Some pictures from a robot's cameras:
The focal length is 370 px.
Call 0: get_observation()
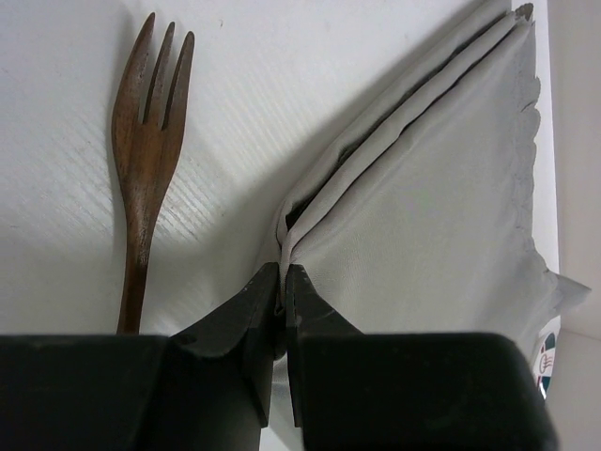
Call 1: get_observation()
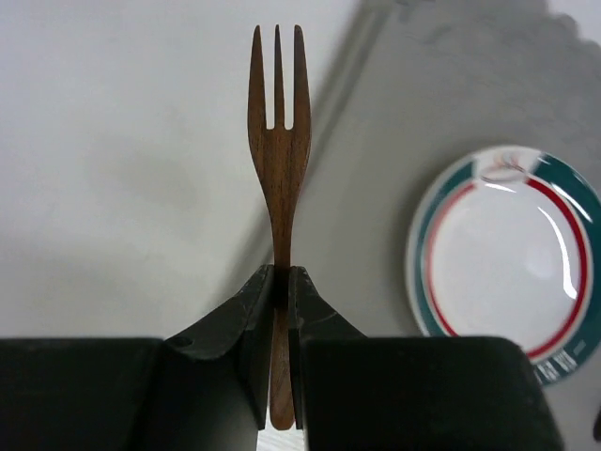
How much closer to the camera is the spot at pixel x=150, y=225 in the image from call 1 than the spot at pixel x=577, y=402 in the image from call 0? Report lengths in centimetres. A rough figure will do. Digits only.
51
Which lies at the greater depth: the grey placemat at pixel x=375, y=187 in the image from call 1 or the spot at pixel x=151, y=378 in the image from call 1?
grey placemat at pixel x=375, y=187 in the image from call 1
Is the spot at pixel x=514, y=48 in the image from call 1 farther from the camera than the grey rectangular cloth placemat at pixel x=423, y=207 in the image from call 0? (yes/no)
yes
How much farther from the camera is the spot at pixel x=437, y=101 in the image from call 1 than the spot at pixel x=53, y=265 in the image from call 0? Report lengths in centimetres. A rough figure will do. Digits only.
19
